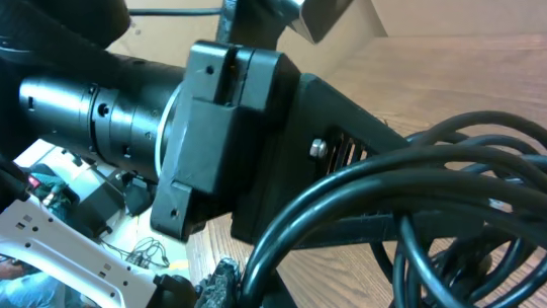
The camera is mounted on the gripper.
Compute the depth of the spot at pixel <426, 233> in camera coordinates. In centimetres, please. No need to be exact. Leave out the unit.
12
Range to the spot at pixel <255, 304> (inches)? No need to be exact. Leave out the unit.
3
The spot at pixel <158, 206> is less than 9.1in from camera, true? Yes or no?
yes
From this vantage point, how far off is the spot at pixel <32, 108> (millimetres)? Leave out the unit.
149
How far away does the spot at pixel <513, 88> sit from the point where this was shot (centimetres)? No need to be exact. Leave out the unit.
55
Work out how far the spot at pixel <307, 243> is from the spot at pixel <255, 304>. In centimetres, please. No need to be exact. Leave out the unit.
5
